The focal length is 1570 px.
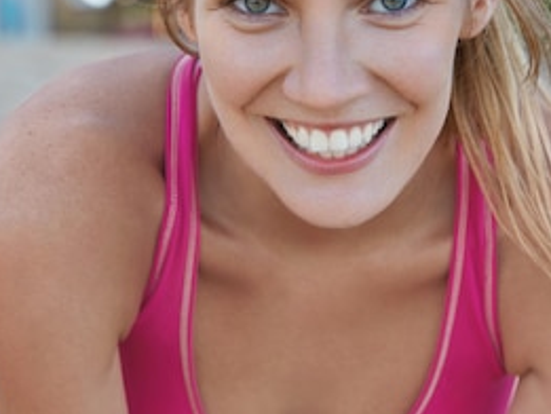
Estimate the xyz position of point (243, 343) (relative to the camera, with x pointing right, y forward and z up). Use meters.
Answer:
(-0.04, 1.84, -0.16)

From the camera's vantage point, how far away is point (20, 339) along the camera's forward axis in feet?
5.37

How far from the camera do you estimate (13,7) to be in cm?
1954

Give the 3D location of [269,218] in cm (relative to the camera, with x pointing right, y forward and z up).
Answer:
(-1, 179, -1)

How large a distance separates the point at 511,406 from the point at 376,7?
0.56m

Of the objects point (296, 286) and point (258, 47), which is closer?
point (258, 47)

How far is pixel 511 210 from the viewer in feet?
5.62

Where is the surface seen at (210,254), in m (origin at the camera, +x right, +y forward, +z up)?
(-0.07, 1.77, -0.05)

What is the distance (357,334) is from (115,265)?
0.35 meters

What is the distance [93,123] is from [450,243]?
0.43m

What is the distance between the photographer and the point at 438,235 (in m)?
1.81

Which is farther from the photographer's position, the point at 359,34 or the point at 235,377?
the point at 235,377

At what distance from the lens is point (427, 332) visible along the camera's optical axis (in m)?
1.83

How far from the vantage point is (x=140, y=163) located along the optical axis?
169 centimetres

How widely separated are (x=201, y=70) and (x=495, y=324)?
44 cm

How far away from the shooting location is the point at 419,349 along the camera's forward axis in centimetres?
184

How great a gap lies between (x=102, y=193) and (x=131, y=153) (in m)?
0.07

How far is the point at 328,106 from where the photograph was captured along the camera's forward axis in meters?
1.51

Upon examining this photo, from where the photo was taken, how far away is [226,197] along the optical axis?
179 cm

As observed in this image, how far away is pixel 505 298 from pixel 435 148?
0.19 m
